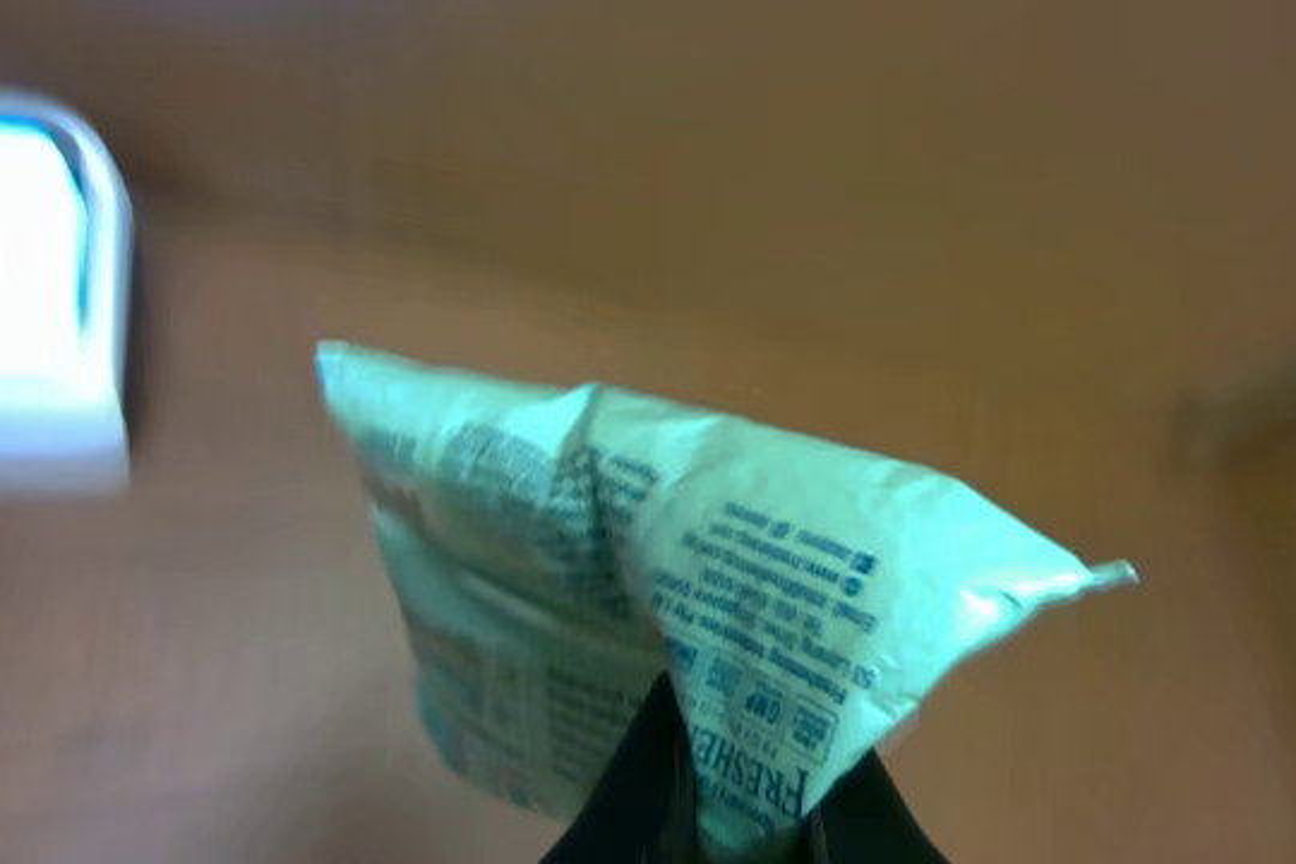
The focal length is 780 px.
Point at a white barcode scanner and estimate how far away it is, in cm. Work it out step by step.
Location: (66, 217)
Edges: (65, 493), (66, 109)
Apparent size = √((66 − 65)² + (493 − 109)²) = 384 px
True size ≈ 15.8 cm
Distance from the camera = focal length × true size ÷ apparent size = 780 × 15.8 ÷ 384 = 32.1 cm
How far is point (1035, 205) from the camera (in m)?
0.426
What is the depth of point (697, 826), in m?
0.074
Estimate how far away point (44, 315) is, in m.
0.288
